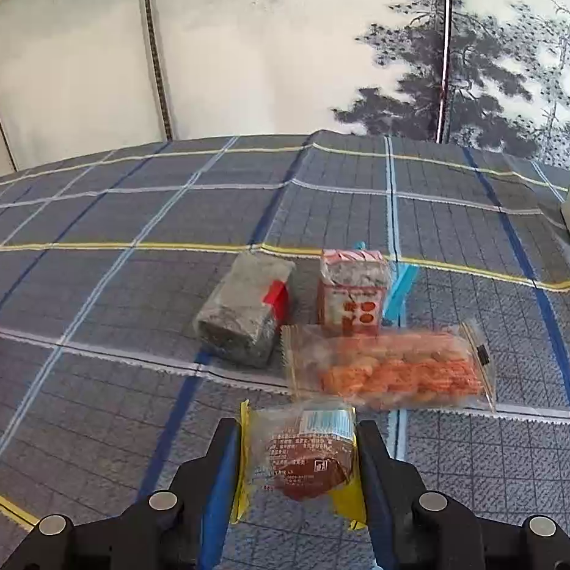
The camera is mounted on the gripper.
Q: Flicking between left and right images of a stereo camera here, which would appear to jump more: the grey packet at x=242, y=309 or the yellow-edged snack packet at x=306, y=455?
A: the yellow-edged snack packet
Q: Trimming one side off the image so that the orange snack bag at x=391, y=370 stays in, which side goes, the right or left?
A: left
